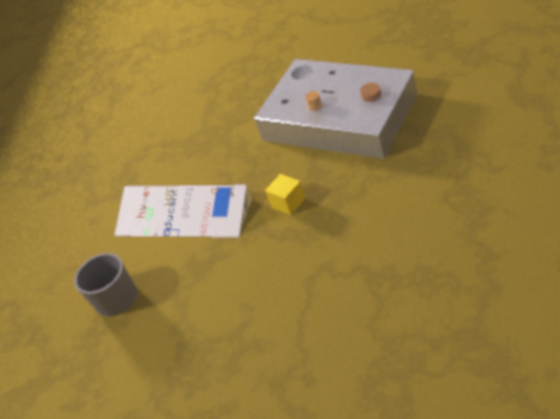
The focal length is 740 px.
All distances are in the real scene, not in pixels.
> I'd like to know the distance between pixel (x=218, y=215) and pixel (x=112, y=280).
approximately 12.8 centimeters
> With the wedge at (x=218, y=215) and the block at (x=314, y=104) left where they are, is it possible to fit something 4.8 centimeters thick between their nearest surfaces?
yes
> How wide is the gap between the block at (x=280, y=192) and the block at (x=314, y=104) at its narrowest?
approximately 7.0 centimeters
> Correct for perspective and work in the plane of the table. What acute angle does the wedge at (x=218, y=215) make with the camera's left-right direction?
approximately 14 deg
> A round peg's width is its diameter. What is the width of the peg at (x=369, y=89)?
approximately 2.3 centimeters
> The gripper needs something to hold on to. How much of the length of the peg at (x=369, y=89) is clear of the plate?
approximately 0.9 centimeters
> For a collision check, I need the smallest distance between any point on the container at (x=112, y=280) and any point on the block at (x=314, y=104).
approximately 22.8 centimeters
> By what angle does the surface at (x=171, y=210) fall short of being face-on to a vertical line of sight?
approximately 22 deg
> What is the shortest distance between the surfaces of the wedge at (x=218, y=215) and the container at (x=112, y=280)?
approximately 6.0 centimeters
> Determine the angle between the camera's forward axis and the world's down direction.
approximately 46 deg
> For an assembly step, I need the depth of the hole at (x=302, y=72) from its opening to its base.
approximately 0.7 centimeters
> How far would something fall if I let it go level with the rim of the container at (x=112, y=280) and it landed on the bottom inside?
approximately 3.9 centimeters
